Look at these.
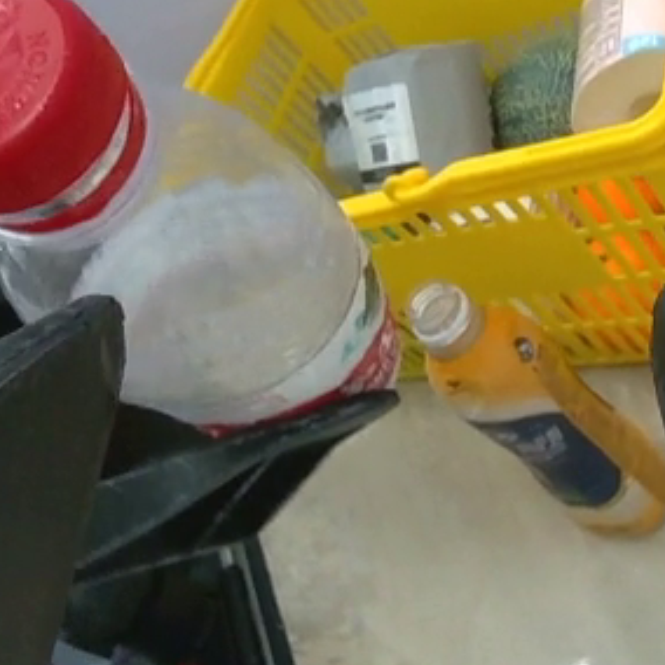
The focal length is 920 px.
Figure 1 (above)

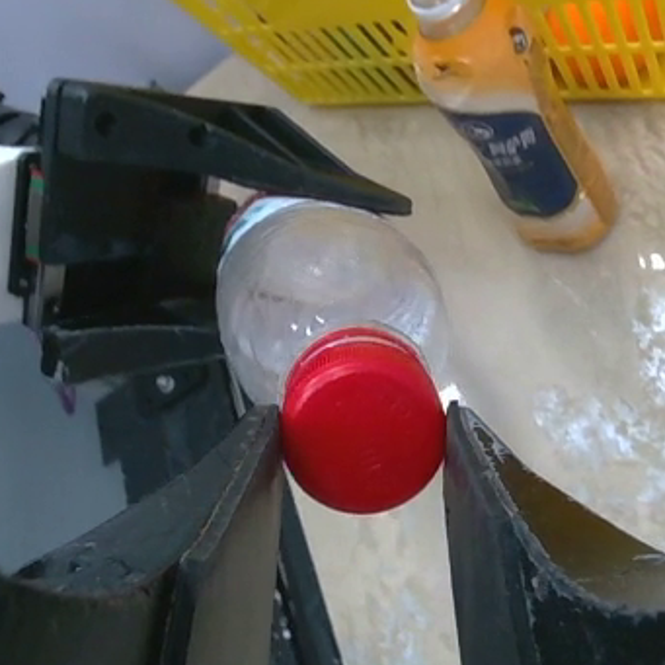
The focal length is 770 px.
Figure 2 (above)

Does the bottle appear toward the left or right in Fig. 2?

Right.

